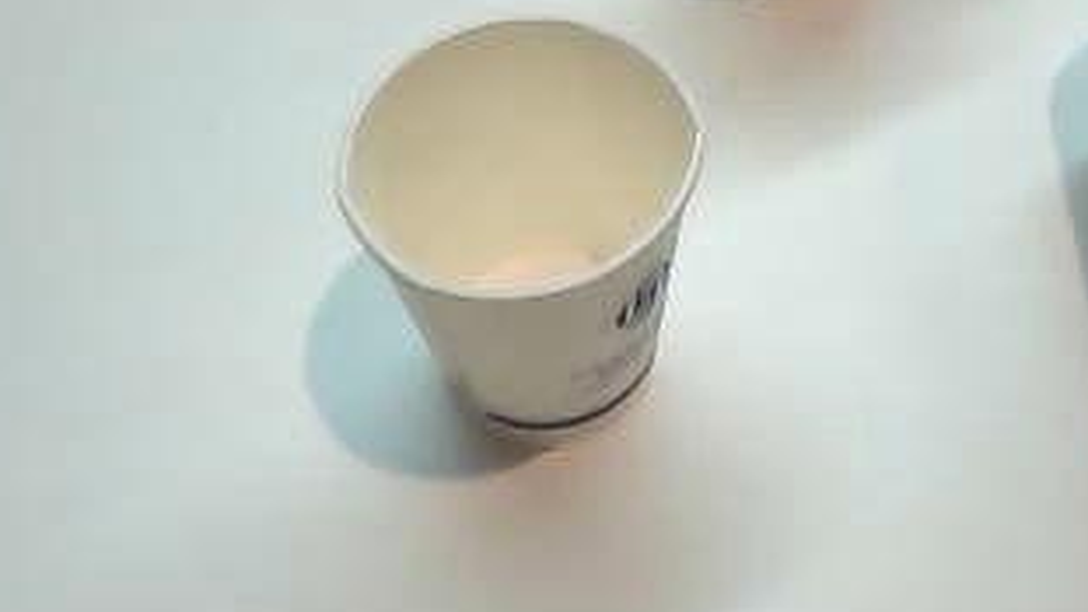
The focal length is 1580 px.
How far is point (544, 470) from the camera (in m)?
0.37
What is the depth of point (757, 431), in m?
0.38
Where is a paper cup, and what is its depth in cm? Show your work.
Pixel: (519, 166)
Endpoints: (441, 39), (649, 367)
Size in the image = √((649 - 441)² + (367 - 39)²) = 388 px
Actual size ≈ 8.8 cm
Distance = focal length × actual size / size in the image = 1580 × 8.8 / 388 = 35.8 cm
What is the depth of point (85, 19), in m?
0.47
